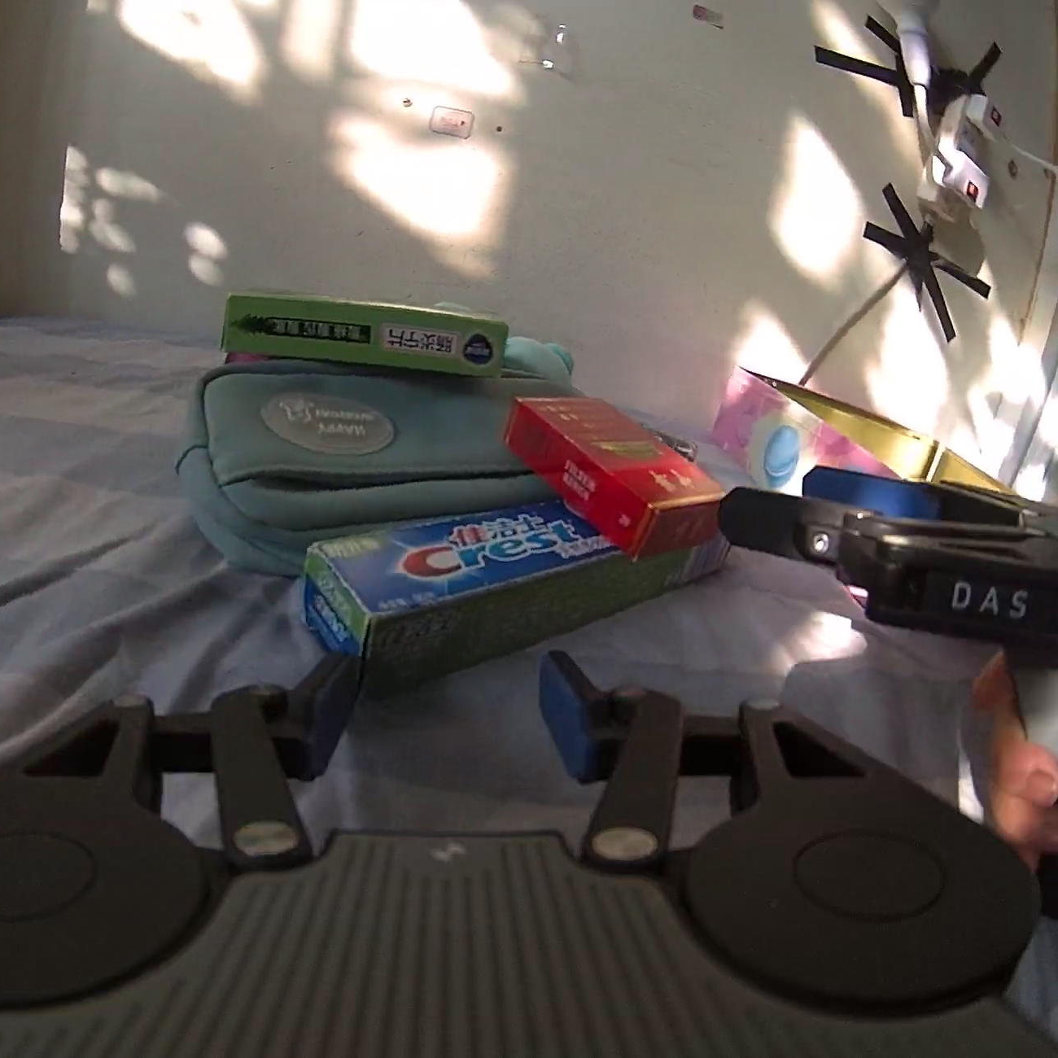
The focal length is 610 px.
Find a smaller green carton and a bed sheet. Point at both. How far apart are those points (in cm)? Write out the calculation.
Smaller green carton: pixel (262, 325), depth: about 23.9 cm
Bed sheet: pixel (9, 560), depth: about 18.8 cm
Offset in the image plane: about 13.2 cm
Depth offset = 23.9 - 18.8 = 5.1 cm
Distance = sqrt(offset in the image plane^2 + depth offset^2) = sqrt(13.2^2 + 5.1^2) = 14.2 cm
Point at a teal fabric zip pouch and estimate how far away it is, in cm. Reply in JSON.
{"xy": [298, 453], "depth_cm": 21.3}
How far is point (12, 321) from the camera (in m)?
0.457
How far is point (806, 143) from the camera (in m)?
0.418
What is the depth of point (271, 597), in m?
0.205
